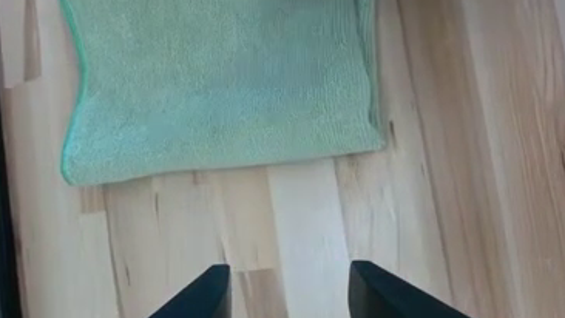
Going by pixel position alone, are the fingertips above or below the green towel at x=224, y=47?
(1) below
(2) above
(1)
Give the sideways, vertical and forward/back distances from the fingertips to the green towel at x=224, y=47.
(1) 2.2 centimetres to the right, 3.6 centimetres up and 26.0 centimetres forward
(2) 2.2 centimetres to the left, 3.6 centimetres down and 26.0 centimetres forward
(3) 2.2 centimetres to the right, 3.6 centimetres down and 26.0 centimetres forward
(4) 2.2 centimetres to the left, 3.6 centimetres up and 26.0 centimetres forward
(4)
